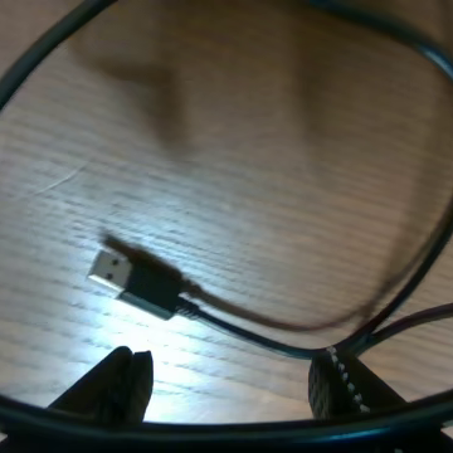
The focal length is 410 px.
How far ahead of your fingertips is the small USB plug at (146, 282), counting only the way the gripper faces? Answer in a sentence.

The forward distance from the fingertips along the gripper's axis to the small USB plug at (146, 282) is 55 millimeters.

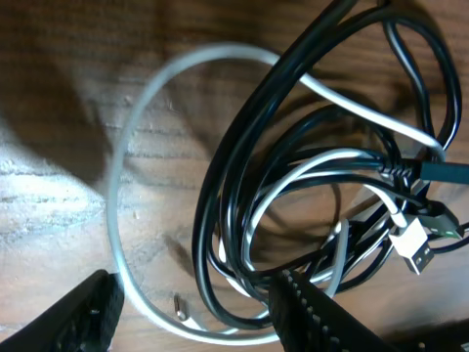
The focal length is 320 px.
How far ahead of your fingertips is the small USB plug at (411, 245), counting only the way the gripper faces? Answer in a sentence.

The forward distance from the fingertips along the gripper's axis to the small USB plug at (411, 245) is 41 millimeters.

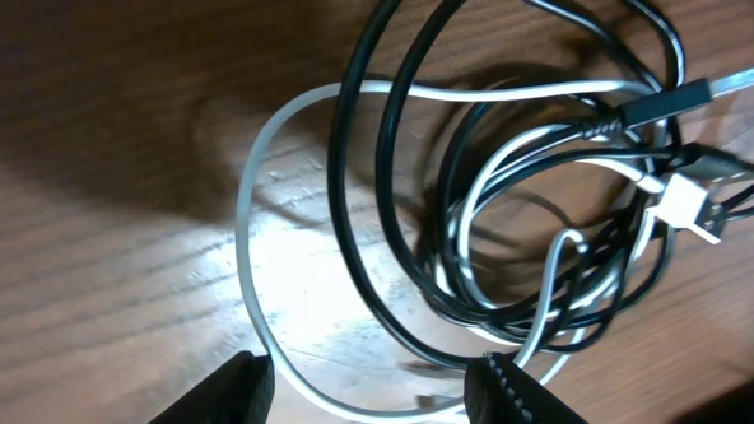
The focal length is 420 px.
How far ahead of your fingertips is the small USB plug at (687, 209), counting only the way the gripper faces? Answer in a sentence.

The forward distance from the fingertips along the gripper's axis to the small USB plug at (687, 209) is 49 millimeters.

